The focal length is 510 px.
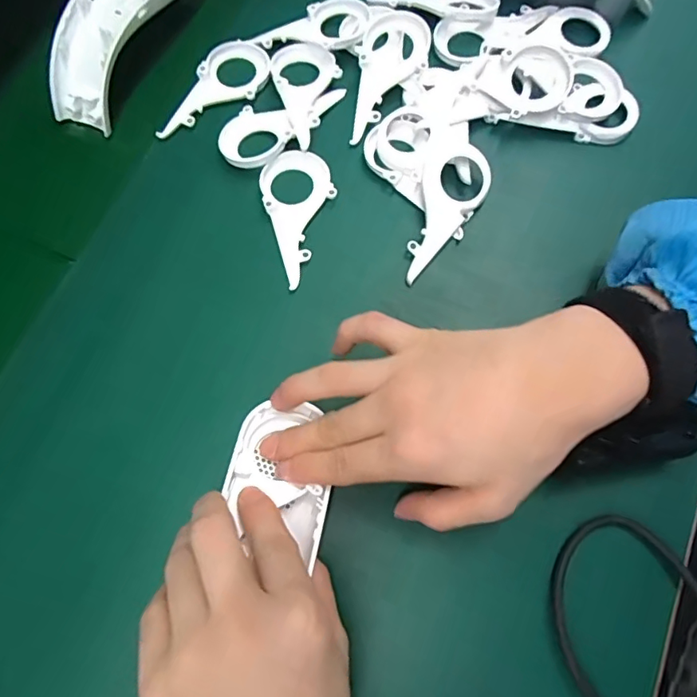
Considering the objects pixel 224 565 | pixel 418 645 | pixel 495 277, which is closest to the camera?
pixel 224 565

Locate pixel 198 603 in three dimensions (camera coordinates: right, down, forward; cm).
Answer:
(-5.5, 9.3, 18.5)

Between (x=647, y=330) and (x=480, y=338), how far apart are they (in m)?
0.069

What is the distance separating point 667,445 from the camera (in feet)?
0.837

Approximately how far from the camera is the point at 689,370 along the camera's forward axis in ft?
0.714

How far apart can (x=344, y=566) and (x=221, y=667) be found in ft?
0.333

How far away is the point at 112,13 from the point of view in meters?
0.355

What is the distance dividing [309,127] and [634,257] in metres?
0.210

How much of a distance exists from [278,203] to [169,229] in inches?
2.97

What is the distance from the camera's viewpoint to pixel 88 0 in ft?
1.134

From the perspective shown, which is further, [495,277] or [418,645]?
[495,277]

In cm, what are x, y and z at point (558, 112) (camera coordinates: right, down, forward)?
(13.7, -15.4, 33.0)

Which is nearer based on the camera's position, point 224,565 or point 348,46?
point 224,565

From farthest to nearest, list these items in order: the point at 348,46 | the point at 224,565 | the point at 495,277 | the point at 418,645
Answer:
the point at 348,46 > the point at 495,277 > the point at 418,645 > the point at 224,565

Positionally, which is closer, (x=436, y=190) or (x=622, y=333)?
(x=622, y=333)

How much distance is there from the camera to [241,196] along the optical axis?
13.28 inches

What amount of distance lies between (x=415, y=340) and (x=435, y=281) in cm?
8.0

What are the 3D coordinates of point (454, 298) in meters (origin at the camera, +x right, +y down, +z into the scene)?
(0.065, -0.031, 0.312)

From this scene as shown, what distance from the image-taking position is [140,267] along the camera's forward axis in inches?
13.10

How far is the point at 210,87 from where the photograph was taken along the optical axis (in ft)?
1.162

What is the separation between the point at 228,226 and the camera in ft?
1.115

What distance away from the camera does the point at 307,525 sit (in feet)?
0.829
